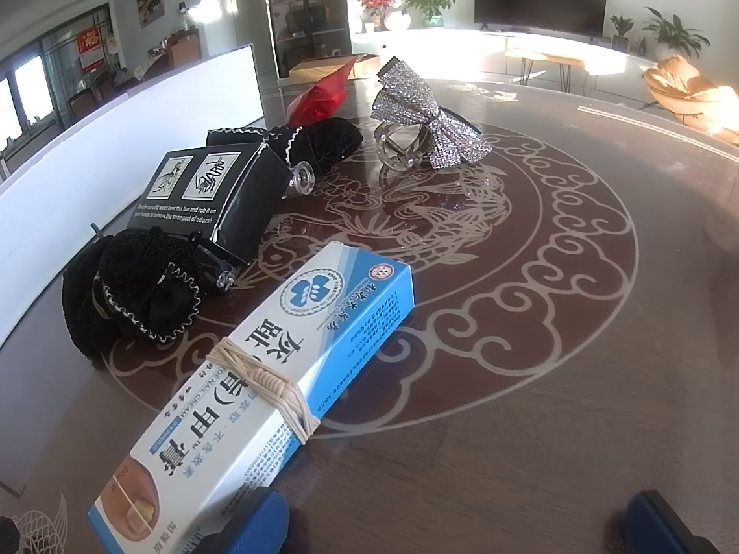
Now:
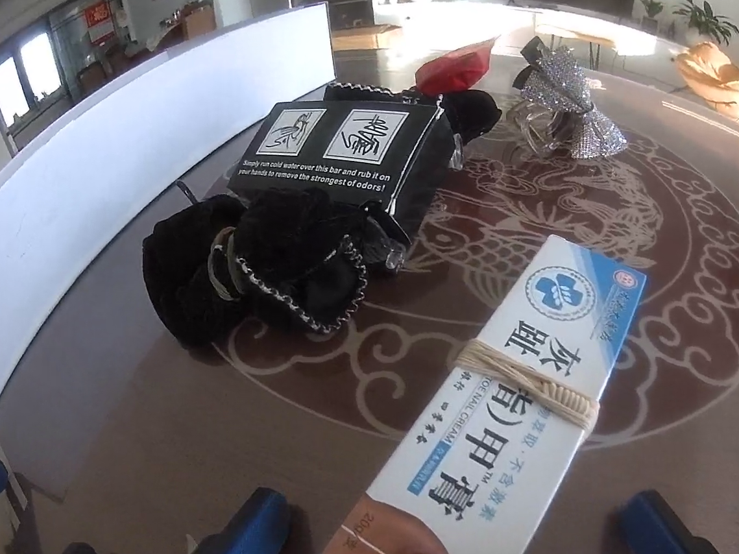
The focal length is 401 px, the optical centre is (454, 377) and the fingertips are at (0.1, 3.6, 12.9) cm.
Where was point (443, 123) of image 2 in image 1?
[266, 158]
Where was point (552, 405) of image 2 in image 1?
[256, 387]
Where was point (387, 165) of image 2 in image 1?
[216, 201]
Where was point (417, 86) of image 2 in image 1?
[288, 121]
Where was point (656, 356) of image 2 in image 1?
[437, 348]
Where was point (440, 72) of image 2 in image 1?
[299, 106]
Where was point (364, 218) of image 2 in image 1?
[192, 247]
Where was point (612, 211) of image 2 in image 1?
[449, 213]
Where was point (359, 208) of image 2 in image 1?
[187, 239]
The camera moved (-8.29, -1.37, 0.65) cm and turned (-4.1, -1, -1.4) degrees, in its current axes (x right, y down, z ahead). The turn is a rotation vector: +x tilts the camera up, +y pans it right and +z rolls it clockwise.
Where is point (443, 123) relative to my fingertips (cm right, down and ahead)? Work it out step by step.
Same point in image 1: (266, 158)
Lens distortion: too large to triangulate
Depth ≈ 14.9 cm
Right of the camera ≈ -0.5 cm
Down from the camera ≈ -11.1 cm
From the fingertips = (right, down, depth) - fingertips = (-0.5, -11.1, 14.9) - (0.1, 3.6, 12.9) = (-0.6, -14.7, 2.0) cm
Between the fingers? no
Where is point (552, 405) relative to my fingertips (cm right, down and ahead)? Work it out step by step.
Same point in image 1: (256, 387)
Lens distortion: significant, but it mostly cancels in the depth
Without the rotation = (256, 387) rotated by (4.1, 1, 1.4) degrees = (265, 354)
Parallax in x = 265 - 552 = -287 px
Pixels from centre = 265 - 454 = -189 px
Depth = (focal length * move right - pixels from centre * move ahead) / parallax = (401 * (-8.29) - (-189) * 0.65) / (-287) = (-3324.29 - (-122.85)) / (-287) = -3201.44 / (-287) = 11.2 cm
Right of the camera = (x - centre x) * depth / focal length = (552 - 454) * 11.2 / 401 = 2.7 cm
Down from the camera = (y - centre y) * depth / focal length = (405 - 377) * 11.2 / 401 = 0.8 cm
From the fingertips = (right, down, depth) - fingertips = (2.7, 0.8, 11.2) - (0.1, 3.6, 12.9) = (2.6, -2.8, -1.7) cm
Between the fingers? no
